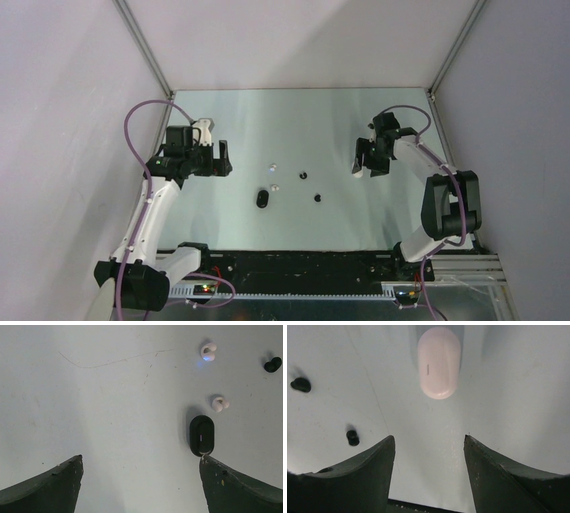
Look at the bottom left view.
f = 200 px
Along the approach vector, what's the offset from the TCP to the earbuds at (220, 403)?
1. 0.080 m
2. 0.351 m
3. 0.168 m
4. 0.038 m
3

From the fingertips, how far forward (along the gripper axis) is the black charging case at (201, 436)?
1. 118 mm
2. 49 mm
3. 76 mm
1

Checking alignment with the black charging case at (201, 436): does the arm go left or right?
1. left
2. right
2

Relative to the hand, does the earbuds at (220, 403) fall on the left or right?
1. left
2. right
2

